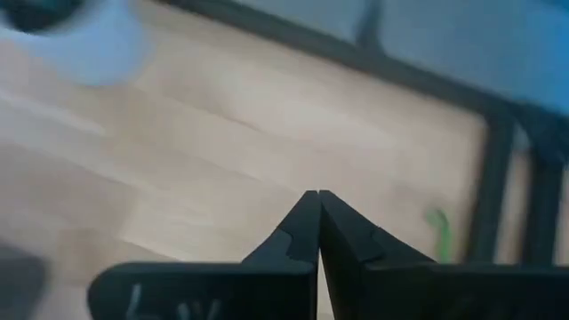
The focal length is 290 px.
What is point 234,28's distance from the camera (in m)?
0.31

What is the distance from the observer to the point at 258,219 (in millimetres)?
273

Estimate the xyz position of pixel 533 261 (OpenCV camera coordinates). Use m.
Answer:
(0.236, 0.097, 0.270)

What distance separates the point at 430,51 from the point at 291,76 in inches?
6.32

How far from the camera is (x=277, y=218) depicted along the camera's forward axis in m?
0.28

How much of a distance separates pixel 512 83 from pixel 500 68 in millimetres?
22

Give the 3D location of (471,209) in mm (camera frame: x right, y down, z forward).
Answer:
(192, 51, 292)

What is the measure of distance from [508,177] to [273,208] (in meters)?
0.24

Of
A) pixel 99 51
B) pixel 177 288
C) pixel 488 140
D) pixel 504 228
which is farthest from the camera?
pixel 488 140

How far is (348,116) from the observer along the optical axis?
11.94 inches

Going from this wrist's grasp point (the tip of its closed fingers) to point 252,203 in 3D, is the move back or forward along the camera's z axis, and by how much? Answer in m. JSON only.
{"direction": "forward", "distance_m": 0.167}

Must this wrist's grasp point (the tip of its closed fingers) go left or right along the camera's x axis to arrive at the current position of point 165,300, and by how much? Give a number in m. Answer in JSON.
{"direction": "left", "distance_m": 0.025}

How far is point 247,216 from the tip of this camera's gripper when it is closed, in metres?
0.17

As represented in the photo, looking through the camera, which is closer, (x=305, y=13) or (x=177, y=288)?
(x=177, y=288)

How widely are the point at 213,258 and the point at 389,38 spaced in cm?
29.5

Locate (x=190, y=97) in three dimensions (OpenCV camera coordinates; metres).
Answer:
(-0.095, -0.063, 0.293)

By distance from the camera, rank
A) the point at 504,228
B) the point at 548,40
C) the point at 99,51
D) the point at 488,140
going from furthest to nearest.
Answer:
the point at 548,40 > the point at 488,140 > the point at 504,228 > the point at 99,51

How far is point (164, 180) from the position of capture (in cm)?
27.3

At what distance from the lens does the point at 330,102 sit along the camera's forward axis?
1.000 ft

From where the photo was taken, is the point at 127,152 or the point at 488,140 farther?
the point at 488,140

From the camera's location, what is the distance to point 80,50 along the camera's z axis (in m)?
0.24

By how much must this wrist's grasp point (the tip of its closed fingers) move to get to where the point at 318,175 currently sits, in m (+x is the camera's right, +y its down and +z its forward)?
(0.024, -0.002, 0.178)

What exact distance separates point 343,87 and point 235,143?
0.13 metres

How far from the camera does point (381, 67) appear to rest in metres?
0.31

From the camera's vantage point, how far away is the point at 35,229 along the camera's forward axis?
0.26 m

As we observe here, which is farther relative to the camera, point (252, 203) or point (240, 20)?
point (240, 20)

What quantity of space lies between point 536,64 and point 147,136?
1.431ft
